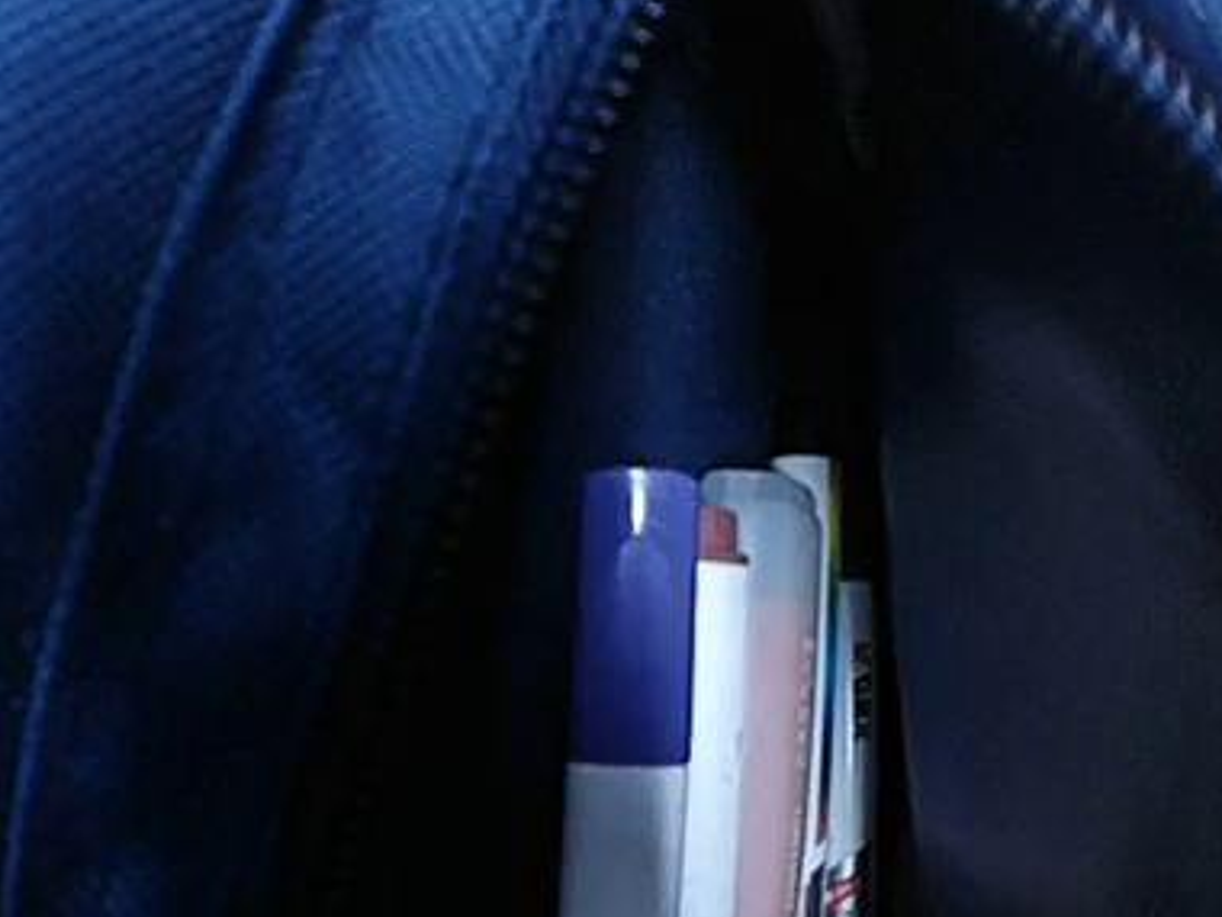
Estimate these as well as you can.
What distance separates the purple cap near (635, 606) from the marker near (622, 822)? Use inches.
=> About 0.7in apart.
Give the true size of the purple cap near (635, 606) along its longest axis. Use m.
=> That's around 0.023m.
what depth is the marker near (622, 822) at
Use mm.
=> That's 86mm.
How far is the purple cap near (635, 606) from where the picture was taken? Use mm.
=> The camera is 84mm from the purple cap near (635, 606).
